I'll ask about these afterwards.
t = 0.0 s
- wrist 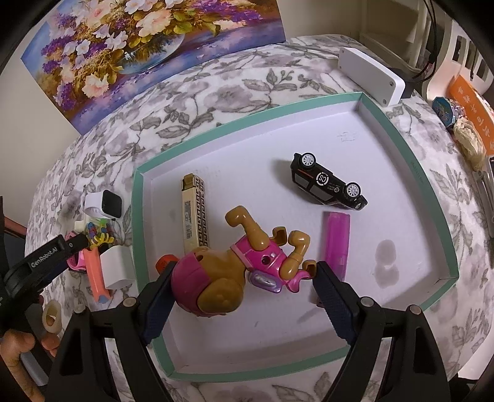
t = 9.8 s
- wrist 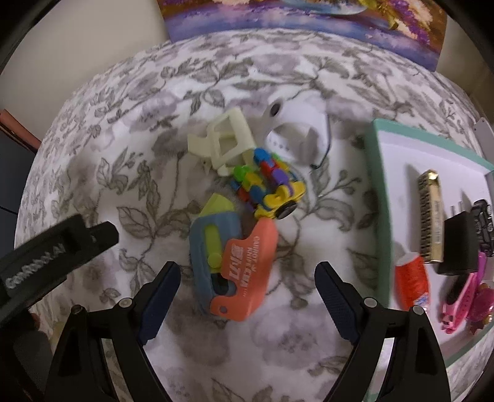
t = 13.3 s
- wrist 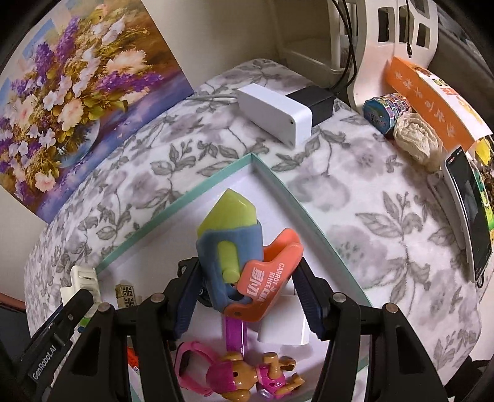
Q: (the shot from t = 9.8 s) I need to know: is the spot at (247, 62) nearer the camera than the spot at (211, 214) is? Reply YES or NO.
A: NO
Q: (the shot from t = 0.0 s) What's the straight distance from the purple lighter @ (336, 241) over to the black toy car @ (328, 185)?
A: 4.5 centimeters
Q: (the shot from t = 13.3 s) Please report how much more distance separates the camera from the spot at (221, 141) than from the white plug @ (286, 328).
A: 12.5 centimeters
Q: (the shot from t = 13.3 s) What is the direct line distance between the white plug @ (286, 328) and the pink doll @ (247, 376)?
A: 5.0 centimeters
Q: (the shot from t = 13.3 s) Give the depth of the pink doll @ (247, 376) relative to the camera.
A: 10.5 centimeters
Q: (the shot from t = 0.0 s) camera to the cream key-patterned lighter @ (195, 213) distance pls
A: 16.3 centimeters
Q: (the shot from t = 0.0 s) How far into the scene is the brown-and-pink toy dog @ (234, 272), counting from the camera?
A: 9.3 centimeters
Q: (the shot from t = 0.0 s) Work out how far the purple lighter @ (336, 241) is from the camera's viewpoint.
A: 14.0 centimeters
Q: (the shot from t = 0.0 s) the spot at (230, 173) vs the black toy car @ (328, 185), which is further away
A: The spot at (230, 173)
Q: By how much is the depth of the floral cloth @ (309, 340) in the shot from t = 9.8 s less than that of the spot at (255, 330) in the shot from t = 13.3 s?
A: 4.0 centimeters
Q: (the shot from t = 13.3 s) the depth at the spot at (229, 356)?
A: 12.3 centimeters
